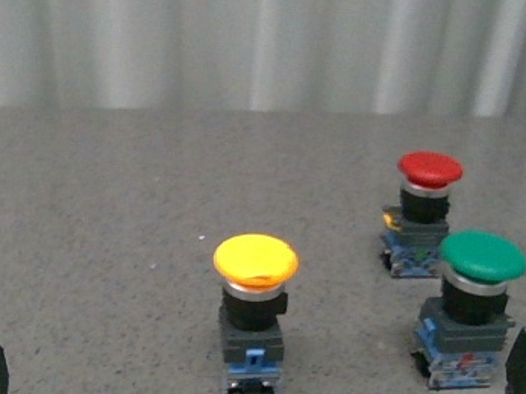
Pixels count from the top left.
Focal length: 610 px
1. How far is the yellow cap at (249,259) from the end of the gripper fingers? No need to be exact.
Around 17 cm, I'd say.
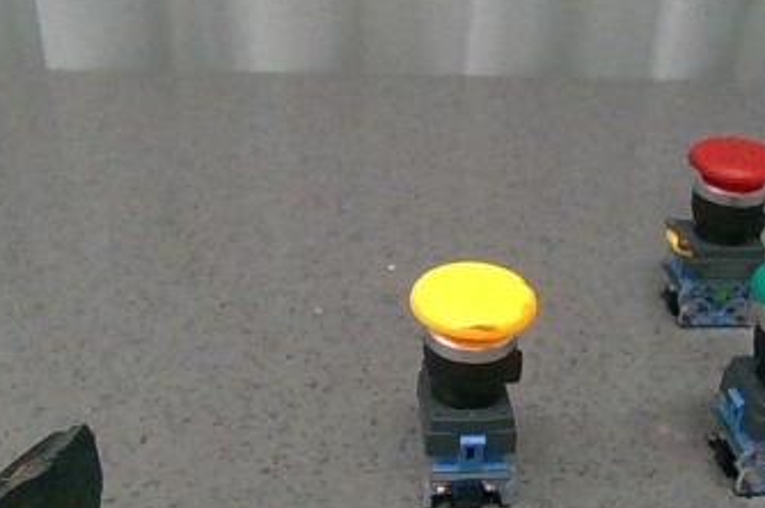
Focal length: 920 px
2. How far is the yellow cap at (466,300) from the end of the gripper fingers? No need to be exact.
Around 17 cm, I'd say.
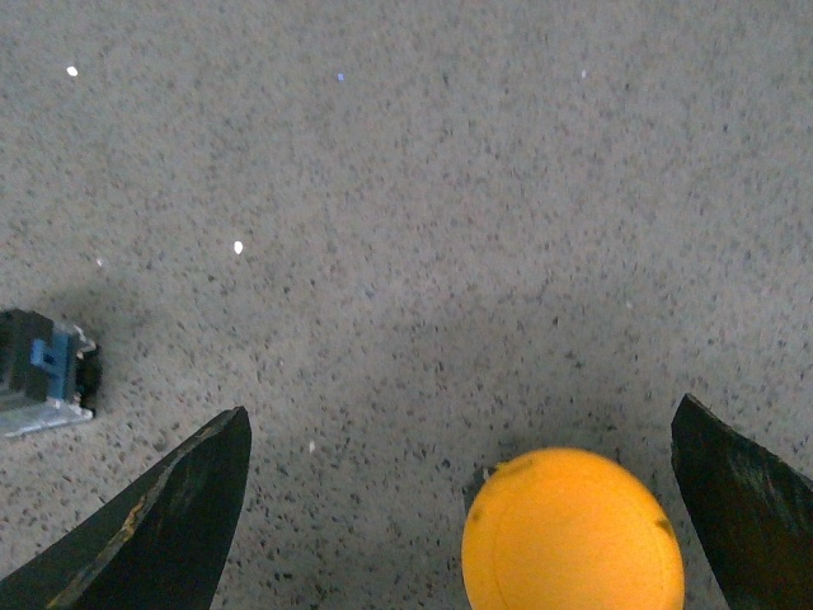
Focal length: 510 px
3. How far is the yellow cap at (565,533) from the end of the gripper fingers? No need to be exact.
Around 3 cm, I'd say.
